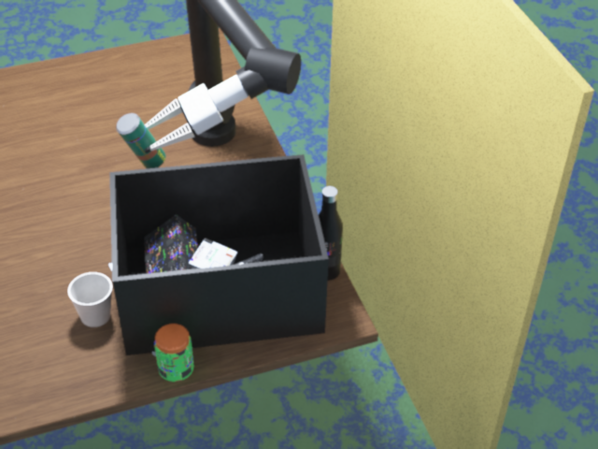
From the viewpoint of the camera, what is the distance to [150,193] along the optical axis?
6.781 ft

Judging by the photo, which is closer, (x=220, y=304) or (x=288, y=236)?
(x=220, y=304)

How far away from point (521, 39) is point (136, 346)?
3.109 feet

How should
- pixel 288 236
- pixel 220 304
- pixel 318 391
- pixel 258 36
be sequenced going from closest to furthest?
pixel 220 304
pixel 258 36
pixel 288 236
pixel 318 391

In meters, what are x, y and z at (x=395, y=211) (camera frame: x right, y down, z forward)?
(0.269, -0.035, 2.768)

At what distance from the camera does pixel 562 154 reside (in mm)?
1830

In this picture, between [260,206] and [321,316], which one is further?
[260,206]

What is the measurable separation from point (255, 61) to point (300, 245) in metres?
0.420

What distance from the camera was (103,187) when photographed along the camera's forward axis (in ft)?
7.591

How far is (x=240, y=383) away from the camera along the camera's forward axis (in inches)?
120.39

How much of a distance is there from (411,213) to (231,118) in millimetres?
561

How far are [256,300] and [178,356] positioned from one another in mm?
182

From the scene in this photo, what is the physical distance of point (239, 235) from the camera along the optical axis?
219.3 cm

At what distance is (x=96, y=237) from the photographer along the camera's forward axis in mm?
2200

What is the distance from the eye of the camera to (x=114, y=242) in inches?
74.15

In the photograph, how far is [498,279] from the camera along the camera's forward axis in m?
2.223

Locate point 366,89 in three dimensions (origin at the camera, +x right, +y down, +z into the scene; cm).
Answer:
(18.8, -37.5, 276.5)

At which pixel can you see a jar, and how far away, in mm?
(174, 353), 1862 mm

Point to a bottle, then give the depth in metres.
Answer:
(332,230), 2.015 metres
